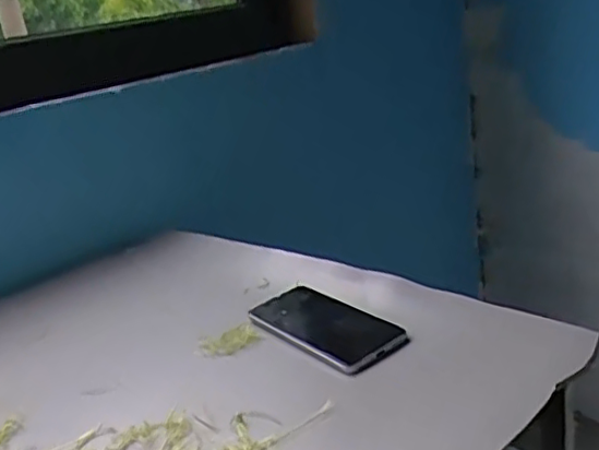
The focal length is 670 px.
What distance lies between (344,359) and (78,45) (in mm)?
983

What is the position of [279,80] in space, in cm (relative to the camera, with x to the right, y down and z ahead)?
(-3.7, -27.2, 126.4)

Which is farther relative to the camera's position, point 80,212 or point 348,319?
point 80,212

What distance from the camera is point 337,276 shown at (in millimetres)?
719

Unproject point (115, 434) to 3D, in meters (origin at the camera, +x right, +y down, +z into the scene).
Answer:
(-0.146, 0.166, 0.534)

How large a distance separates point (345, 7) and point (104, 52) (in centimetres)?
55.3

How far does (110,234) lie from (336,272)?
38.2cm

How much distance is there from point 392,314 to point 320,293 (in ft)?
0.327

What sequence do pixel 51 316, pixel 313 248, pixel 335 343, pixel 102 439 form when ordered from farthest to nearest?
1. pixel 313 248
2. pixel 51 316
3. pixel 335 343
4. pixel 102 439

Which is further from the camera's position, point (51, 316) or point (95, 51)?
point (95, 51)

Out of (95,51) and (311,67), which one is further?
(95,51)

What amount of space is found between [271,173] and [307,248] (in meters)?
0.270

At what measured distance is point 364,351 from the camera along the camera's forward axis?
0.592 metres

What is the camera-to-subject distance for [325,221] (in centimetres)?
164.6

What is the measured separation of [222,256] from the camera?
819 millimetres

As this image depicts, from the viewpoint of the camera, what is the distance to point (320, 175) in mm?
1515

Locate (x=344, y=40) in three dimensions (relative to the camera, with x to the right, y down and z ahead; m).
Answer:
(0.071, -0.293, 1.070)

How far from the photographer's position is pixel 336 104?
128.7 cm

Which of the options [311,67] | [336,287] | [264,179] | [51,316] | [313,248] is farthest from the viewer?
[313,248]

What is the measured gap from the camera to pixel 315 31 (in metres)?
1.125

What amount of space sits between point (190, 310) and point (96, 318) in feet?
0.365

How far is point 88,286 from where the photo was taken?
2.653 feet

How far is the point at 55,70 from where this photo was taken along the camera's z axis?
1.362 metres
